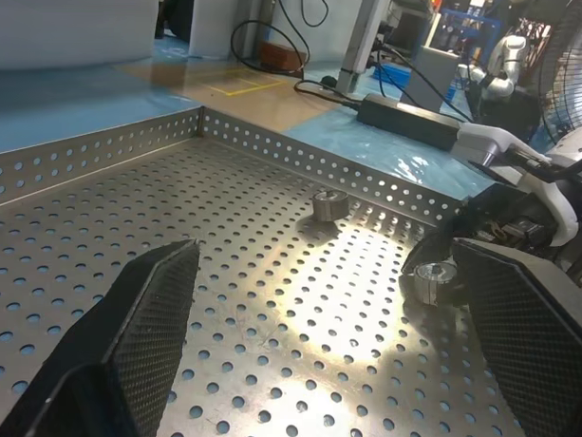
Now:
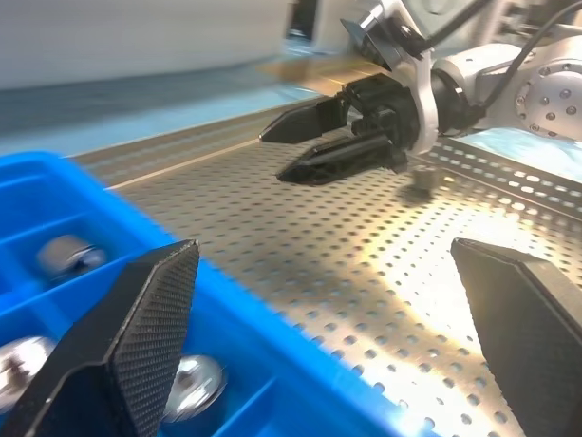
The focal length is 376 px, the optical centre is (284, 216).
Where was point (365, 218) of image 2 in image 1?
[267, 266]
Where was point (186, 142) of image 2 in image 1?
[6, 172]
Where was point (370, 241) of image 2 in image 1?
[278, 300]
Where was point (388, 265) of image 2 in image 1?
[305, 333]
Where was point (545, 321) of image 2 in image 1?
on the gripper
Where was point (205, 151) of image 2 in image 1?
[41, 182]
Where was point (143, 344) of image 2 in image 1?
on the gripper
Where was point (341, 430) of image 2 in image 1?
out of view
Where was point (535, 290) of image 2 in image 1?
on the gripper
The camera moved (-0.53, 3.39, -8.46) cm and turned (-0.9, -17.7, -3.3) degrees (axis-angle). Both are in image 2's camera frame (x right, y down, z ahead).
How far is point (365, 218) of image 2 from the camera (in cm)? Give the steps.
Same point in image 1: (267, 266)
Lens distortion: small
Corrected for the turn = (267, 266) rotated by (0.9, 17.7, 3.3) degrees = (383, 264)
Disparity in y = 264 − 218 = 46 px
Pixels from centre = 264 − 216 = 48 px
Depth = (focal length × move down − pixels from centre × move ahead) / disparity = (376 × 3.39 − 48 × (-8.46)) / 46 = (1274.64 − (-406.08)) / 46 = 1680.72 / 46 = 36.5 cm
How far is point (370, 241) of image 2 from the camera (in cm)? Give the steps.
Same point in image 1: (278, 300)
Lens distortion: small
Corrected for the turn = (278, 300) rotated by (0.9, 17.7, 3.3) degrees = (392, 300)
Disparity in y = 300 − 241 = 59 px
Pixels from centre = 300 − 216 = 84 px
Depth = (focal length × move down − pixels from centre × move ahead) / disparity = (376 × 3.39 − 84 × (-8.46)) / 59 = (1274.64 − (-710.64)) / 59 = 1985.28 / 59 = 33.6 cm
